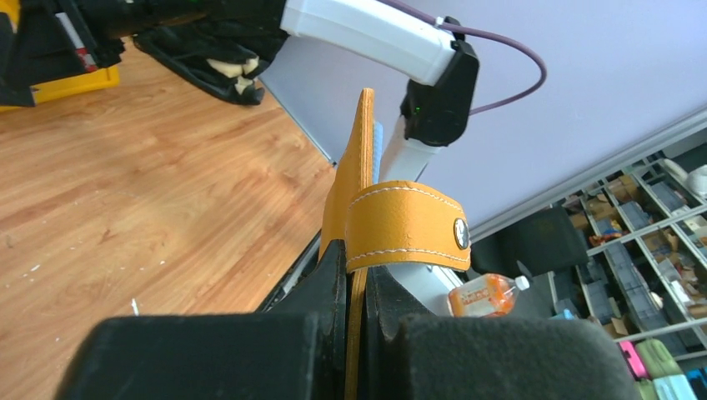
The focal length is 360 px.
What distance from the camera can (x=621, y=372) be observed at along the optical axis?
31 mm

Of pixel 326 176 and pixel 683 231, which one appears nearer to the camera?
pixel 326 176

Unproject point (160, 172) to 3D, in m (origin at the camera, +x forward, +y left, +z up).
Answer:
(0.528, 0.295, 0.047)

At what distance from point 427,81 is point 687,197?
228.74 inches

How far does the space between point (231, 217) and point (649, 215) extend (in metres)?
5.762

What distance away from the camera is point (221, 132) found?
0.661 meters

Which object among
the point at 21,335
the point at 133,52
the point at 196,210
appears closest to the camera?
the point at 21,335

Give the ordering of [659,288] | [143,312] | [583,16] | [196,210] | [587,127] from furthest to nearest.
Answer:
[659,288] → [587,127] → [583,16] → [196,210] → [143,312]

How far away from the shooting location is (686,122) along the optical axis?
0.679 m

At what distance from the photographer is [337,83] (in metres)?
0.878

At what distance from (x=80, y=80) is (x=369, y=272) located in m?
0.546

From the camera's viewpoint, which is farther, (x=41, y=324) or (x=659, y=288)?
(x=659, y=288)

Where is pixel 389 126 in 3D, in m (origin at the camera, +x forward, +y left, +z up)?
(0.890, -0.074, 0.191)

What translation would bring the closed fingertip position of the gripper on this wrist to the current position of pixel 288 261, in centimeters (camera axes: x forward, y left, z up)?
(47.4, 12.3, -8.1)

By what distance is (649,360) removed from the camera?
319.4 centimetres

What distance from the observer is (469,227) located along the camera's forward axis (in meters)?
0.943

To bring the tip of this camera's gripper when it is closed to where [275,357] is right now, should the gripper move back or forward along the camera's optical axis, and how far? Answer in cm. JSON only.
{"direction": "back", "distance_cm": 11.7}

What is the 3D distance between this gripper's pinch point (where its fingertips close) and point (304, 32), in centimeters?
28.5

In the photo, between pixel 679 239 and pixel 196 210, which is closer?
pixel 196 210

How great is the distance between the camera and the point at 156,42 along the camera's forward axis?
24.37 inches

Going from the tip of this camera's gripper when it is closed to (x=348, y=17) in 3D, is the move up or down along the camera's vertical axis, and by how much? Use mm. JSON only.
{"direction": "up", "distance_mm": 202}

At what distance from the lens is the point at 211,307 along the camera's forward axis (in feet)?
1.586

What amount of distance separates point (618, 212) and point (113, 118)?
589.7cm

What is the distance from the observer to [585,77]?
2.319ft

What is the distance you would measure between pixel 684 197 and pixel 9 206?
6.164 metres

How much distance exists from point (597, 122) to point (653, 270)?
4.714 metres

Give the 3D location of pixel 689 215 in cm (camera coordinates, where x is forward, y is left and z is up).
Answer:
(430.1, -398.4, -14.1)
